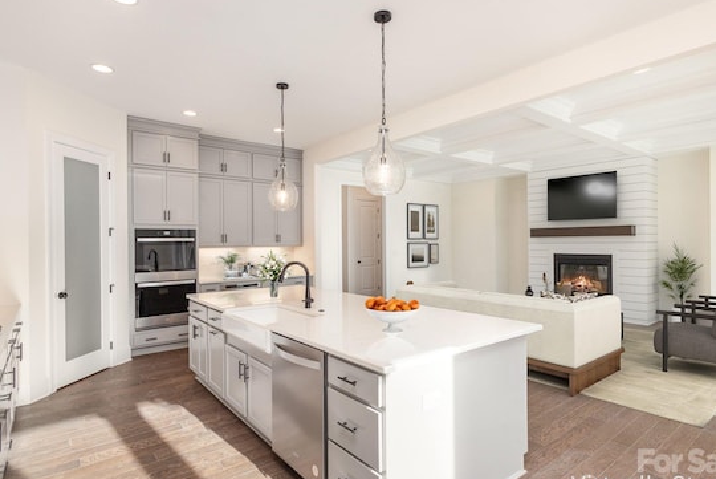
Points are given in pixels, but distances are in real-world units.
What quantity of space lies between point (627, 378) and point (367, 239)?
487 centimetres

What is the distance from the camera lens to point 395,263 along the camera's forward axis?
26.0 ft

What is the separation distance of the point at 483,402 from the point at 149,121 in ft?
15.8

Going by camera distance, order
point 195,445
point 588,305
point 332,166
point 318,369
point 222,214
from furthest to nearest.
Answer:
point 332,166 > point 222,214 > point 588,305 > point 195,445 > point 318,369

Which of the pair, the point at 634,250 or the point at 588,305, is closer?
the point at 588,305

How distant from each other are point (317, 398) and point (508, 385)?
1104mm

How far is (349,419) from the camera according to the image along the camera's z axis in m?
1.89

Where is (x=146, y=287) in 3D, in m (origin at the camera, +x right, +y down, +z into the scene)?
(-2.56, 0.58, 4.73)

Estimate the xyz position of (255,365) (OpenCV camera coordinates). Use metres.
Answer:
(-0.71, 0.87, 2.70)

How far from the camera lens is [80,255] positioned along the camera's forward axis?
3967 millimetres

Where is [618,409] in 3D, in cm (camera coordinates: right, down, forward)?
(214, 140, 329)

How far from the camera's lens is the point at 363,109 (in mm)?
4597

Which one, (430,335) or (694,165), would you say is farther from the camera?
(694,165)

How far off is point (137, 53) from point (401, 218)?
18.5 ft

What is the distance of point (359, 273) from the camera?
773cm

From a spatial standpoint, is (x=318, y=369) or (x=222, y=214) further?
(x=222, y=214)

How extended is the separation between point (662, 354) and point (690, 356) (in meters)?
0.34

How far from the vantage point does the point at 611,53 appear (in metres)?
2.99

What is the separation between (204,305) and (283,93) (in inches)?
88.1

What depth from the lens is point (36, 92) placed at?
3.49 meters

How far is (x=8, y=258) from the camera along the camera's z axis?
3319 millimetres

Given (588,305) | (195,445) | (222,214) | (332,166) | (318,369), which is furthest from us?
(332,166)

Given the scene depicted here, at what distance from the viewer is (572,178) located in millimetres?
7157
